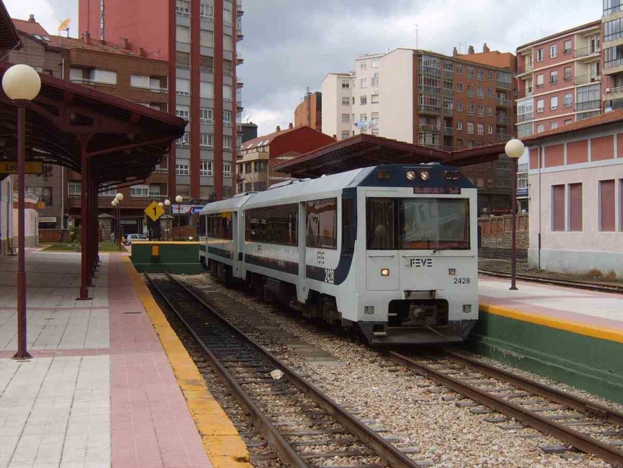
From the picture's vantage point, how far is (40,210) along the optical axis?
2483 inches

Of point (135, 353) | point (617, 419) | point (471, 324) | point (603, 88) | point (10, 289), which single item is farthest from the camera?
point (603, 88)

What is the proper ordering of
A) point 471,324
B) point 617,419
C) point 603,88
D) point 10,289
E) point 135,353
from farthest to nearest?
point 603,88, point 10,289, point 471,324, point 135,353, point 617,419

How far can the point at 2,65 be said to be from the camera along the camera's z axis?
1339cm

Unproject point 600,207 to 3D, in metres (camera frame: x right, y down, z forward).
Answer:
(9.53, -0.87, 23.66)

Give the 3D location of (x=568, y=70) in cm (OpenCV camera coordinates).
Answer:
(2503, -1585, 6994)

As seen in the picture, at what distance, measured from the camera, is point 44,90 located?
14.9 meters

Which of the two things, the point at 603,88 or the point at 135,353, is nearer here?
the point at 135,353

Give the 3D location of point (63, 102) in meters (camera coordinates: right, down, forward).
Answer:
(-5.33, -2.83, 15.44)

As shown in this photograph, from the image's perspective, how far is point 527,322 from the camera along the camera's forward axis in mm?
10180

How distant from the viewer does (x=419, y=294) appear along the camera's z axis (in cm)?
1080

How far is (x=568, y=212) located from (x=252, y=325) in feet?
48.6

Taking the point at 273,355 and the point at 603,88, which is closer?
the point at 273,355

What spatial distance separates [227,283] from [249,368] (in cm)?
1308

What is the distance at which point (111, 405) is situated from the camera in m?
6.68

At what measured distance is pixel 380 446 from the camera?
620cm

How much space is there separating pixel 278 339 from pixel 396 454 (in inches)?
290

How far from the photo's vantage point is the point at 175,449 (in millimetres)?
5422

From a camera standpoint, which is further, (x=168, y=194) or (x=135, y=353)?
(x=168, y=194)

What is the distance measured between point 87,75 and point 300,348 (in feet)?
186

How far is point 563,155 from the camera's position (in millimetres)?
25672

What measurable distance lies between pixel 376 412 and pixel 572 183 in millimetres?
19761

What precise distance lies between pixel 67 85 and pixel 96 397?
9163mm
